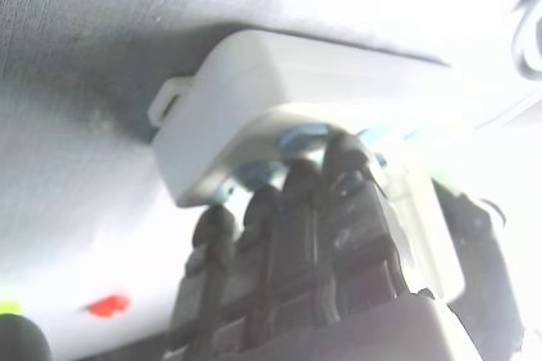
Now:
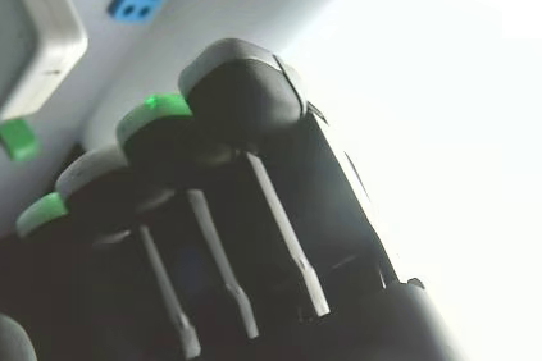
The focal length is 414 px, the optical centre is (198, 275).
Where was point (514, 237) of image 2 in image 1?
out of view
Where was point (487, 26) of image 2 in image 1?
out of view
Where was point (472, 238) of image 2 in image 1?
out of view
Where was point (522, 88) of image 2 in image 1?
out of view
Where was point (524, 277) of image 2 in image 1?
out of view
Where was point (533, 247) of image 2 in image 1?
out of view
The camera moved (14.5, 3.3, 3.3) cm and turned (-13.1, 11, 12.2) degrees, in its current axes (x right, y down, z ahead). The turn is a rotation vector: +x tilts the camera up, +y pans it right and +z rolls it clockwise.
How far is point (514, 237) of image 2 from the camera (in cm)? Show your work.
Same point in image 1: out of view, so can't triangulate
Estimated depth ≈ 44.5 cm
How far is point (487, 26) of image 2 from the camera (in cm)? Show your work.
Same point in image 1: out of view, so can't triangulate
Estimated depth ≈ 37.4 cm
